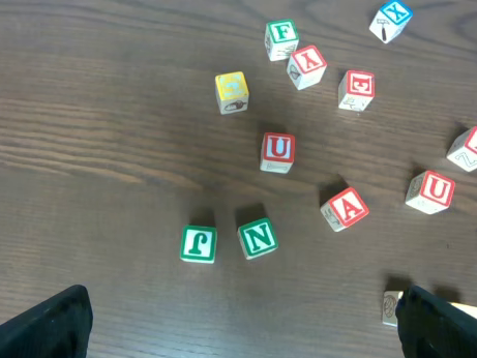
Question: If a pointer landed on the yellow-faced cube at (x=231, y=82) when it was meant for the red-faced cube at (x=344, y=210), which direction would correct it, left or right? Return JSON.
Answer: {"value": "right"}

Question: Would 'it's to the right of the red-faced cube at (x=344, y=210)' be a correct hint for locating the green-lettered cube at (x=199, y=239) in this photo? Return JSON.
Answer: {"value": "no"}

